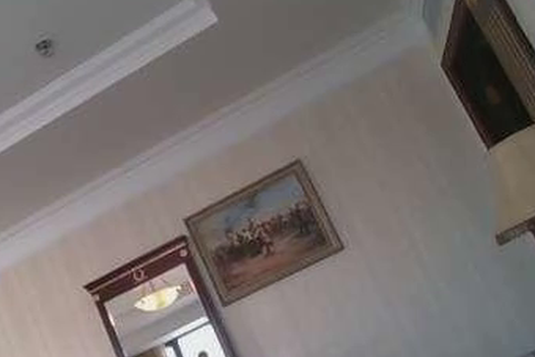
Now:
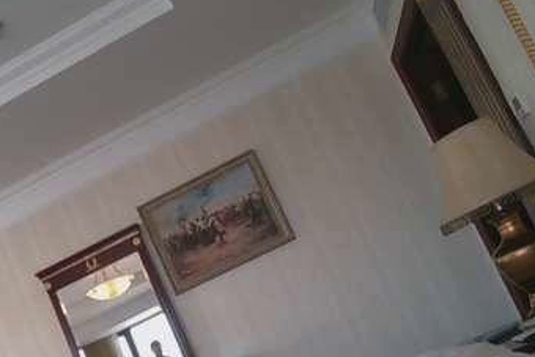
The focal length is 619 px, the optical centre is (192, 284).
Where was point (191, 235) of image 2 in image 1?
[238, 246]
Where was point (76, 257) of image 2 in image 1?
[123, 269]
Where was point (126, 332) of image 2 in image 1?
[174, 343]
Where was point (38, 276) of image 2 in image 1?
[86, 288]
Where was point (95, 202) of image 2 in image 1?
[142, 214]
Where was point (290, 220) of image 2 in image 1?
[338, 231]
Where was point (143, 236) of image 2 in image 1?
[191, 248]
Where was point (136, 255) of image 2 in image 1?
[182, 267]
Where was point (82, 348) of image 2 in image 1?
out of view
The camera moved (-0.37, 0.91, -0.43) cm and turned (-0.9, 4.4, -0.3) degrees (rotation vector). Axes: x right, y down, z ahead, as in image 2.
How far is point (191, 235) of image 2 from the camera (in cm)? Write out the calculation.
Match in image 1: (238, 246)
Lens distortion: small
Without the rotation = (238, 246) rotated by (0.9, -4.4, 0.3) degrees = (191, 236)
Shift in y = 236 - 235 = 1 px, too small to triangulate
Depth ~ 376.5 cm
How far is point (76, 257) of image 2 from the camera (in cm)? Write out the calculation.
Match in image 1: (123, 269)
Lens distortion: small
Without the rotation = (123, 269) rotated by (0.9, -4.4, 0.3) degrees = (74, 259)
Shift in x = 74 - 76 = -2 px, too small to triangulate
Depth ~ 383.8 cm
